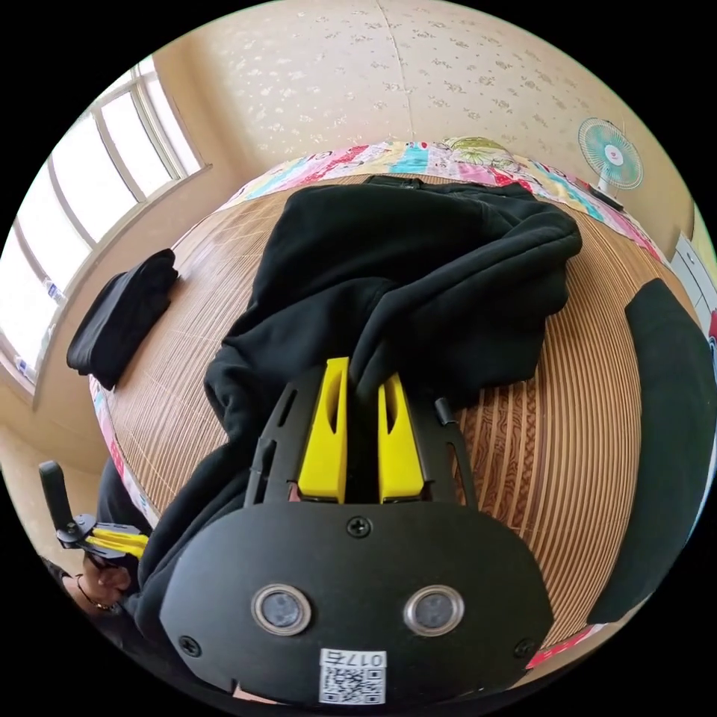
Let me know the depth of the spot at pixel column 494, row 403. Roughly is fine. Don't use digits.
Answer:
one hundred forty-six millimetres
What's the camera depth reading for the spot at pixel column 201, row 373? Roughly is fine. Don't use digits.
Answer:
two hundred fifteen millimetres
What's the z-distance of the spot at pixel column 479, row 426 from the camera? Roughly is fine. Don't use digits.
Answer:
one hundred forty millimetres
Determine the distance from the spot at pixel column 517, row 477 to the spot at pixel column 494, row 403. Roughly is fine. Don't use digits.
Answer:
sixty-one millimetres
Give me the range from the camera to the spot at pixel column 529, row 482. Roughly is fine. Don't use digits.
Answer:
one hundred eleven millimetres
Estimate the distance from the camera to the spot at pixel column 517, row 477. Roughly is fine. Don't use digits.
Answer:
one hundred sixteen millimetres
